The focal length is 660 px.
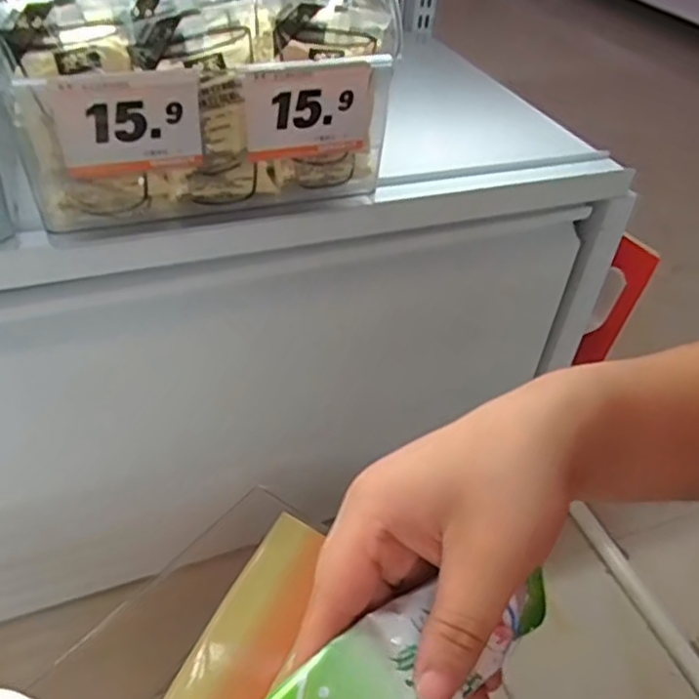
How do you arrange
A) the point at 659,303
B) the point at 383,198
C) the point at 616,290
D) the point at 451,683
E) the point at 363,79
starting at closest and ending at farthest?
the point at 451,683, the point at 363,79, the point at 383,198, the point at 616,290, the point at 659,303

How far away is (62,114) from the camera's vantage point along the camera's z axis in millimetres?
370

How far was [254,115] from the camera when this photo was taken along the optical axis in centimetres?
41.0

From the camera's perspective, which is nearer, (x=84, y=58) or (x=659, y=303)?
(x=84, y=58)

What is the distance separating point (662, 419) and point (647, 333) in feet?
3.17

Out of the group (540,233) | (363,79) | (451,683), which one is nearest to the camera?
(451,683)

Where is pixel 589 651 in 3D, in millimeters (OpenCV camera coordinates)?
(230, 290, 633)

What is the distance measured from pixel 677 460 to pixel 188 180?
32.9cm

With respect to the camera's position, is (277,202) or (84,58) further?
(277,202)

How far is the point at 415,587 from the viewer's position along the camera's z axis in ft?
0.77

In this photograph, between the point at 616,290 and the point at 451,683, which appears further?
the point at 616,290

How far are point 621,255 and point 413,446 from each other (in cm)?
53.8

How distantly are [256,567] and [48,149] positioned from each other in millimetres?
348

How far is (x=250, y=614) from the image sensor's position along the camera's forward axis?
53.1cm

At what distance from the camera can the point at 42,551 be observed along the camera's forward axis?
0.60 metres

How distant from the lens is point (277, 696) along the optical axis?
0.686 feet

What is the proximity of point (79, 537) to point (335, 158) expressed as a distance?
0.41 m

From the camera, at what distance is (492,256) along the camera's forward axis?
0.57m

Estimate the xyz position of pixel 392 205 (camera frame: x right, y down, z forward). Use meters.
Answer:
(0.033, -0.109, 0.498)

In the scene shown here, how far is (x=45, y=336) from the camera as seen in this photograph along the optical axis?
1.553 ft

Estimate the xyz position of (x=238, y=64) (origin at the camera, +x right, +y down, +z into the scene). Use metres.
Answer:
(-0.067, -0.173, 0.401)

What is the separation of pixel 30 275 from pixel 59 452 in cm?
17.3

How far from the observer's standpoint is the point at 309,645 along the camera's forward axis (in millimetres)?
215
